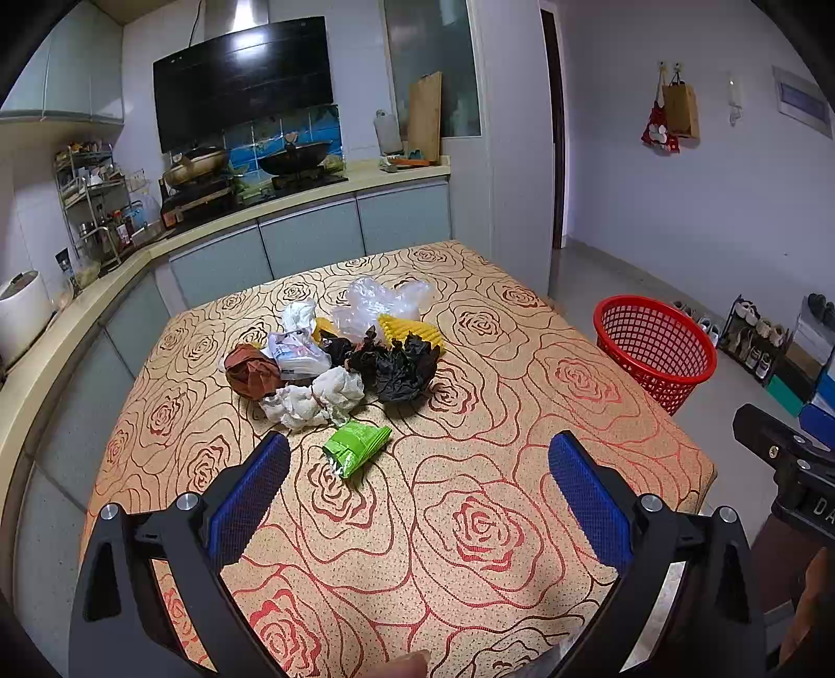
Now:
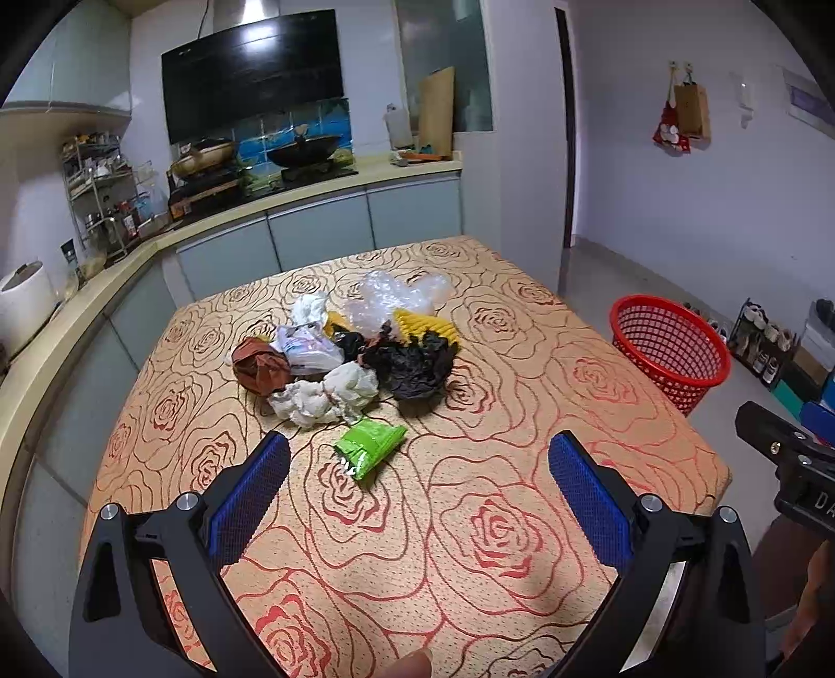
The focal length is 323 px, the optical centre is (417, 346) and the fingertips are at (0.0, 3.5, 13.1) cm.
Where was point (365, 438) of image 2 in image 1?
[352, 439]
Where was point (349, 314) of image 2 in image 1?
[337, 320]
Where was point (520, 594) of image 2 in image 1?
[502, 587]
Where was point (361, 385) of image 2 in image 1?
[348, 388]
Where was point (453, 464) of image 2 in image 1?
[437, 463]
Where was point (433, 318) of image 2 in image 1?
[418, 323]
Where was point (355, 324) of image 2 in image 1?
[342, 330]
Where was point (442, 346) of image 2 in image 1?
[424, 350]
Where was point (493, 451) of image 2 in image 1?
[475, 450]
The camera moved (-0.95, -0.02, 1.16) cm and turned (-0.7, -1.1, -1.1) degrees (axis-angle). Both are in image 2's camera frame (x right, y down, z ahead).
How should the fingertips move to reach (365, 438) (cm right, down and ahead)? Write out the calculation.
In image 1: (352, 439)
Lens distortion: small
Without the rotation = (352, 439) rotated by (0.7, 1.1, 1.1) degrees = (357, 433)
Parallax in x = 357 - 365 = -8 px, too small to triangulate
Estimated depth ≈ 23.7 cm
Right of the camera ≈ -3.9 cm
Down from the camera ≈ 7.0 cm
From the fingertips = (right, down, depth) - fingertips = (-3.9, 7.0, 23.7) - (0.0, 3.5, 13.1) = (-3.9, 3.5, 10.6) cm
Between the fingers? no
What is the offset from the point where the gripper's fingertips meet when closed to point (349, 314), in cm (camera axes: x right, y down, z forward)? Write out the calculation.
In image 1: (337, 320)
Lens distortion: small
Without the rotation = (337, 320) rotated by (0.7, 1.1, 1.1) degrees = (344, 315)
Parallax in x = 344 - 349 = -5 px, too small to triangulate
Estimated depth ≈ 34.0 cm
Right of the camera ≈ -7.3 cm
Down from the camera ≈ -3.5 cm
From the fingertips = (right, down, depth) - fingertips = (-7.3, -3.5, 34.0) - (0.0, 3.5, 13.1) = (-7.3, -7.0, 20.9) cm
Between the fingers? no
